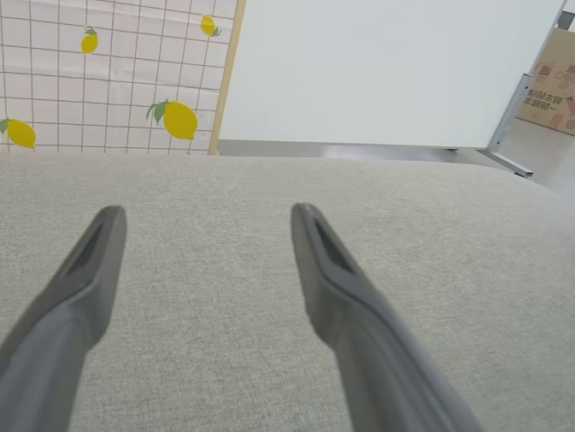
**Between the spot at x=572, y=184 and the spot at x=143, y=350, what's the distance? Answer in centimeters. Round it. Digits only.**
199

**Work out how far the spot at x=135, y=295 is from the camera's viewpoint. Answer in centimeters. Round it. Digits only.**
23

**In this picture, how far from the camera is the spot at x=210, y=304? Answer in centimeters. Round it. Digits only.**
24

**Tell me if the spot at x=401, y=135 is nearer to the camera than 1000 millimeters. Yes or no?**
No

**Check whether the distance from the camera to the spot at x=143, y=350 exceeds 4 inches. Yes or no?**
Yes

